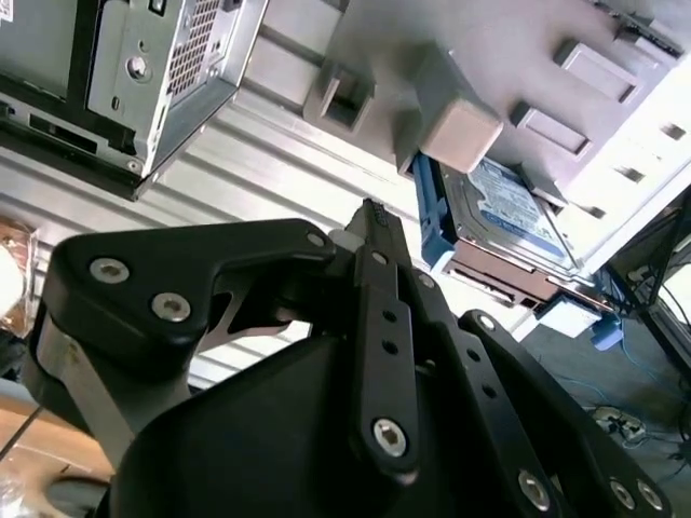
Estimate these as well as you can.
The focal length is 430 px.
Is the spot at [671, 399] more in the foreground than the spot at [146, 310]? (Y/N) N.
How much distance separates the camera from the spot at [675, 332]? 1029 millimeters.
Estimate the camera's range to the spot at [639, 408]. 1795 millimeters.
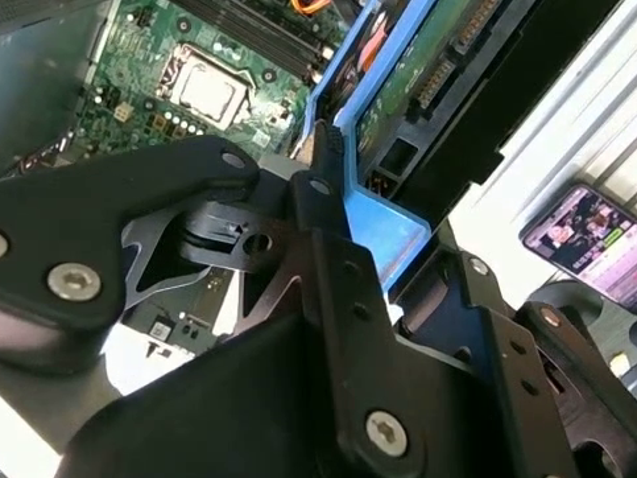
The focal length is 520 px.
Is the spot at [416, 157] more in the foreground than the spot at [73, 11]? (Y/N) Y.
How much distance separates the camera from the spot at [583, 449]? 100 millimeters.
Estimate the camera's range to the spot at [508, 186]. 464 millimeters.
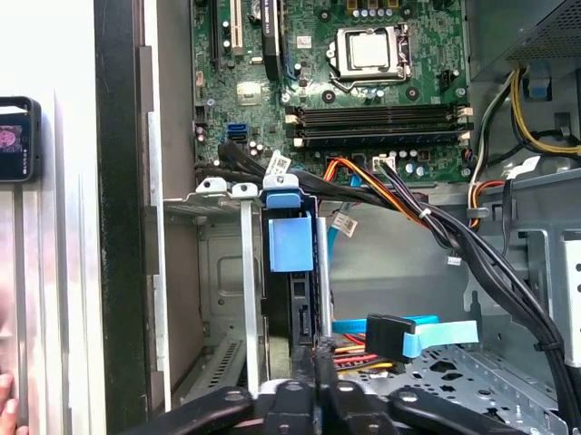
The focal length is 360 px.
Is the spot at [517, 141] more in the foreground than the spot at [544, 420]? (Y/N) N.
How much distance separates the camera from the spot at [567, 180]? 209 millimeters.
Estimate the camera's range to the spot at [114, 236]. 159 millimeters.
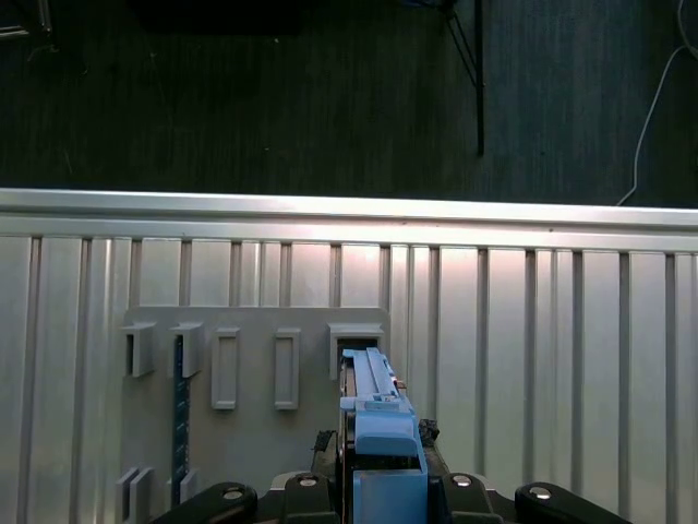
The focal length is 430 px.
Is the spot at [145, 275] more in the foreground than the spot at [163, 38]? (Y/N) Y.
How much distance separates the camera from the spot at [164, 68]? 1161 millimeters.
Estimate the camera's range to the spot at [413, 110]. 1183 millimeters.
